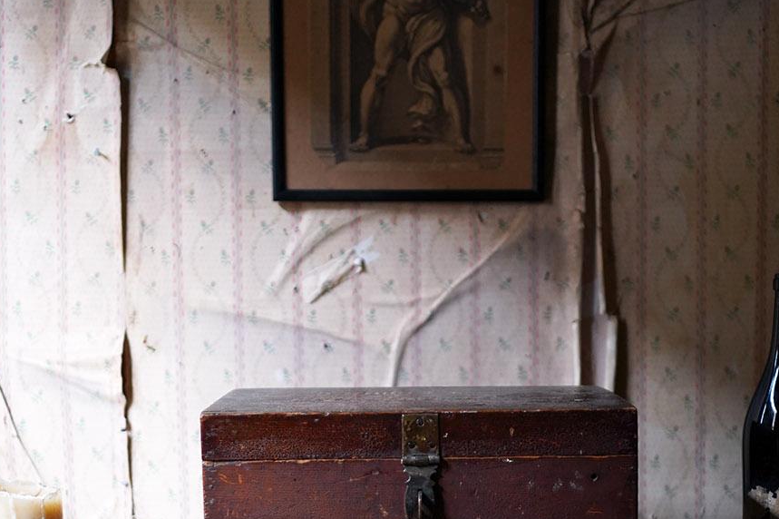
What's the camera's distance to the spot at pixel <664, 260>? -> 1600 millimeters
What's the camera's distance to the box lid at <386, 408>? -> 1248 millimeters
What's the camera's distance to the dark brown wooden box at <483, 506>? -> 1240 millimeters
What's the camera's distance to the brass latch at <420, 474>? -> 1231 millimeters
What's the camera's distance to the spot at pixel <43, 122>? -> 1575 millimeters
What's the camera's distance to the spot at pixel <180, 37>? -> 1567 millimeters
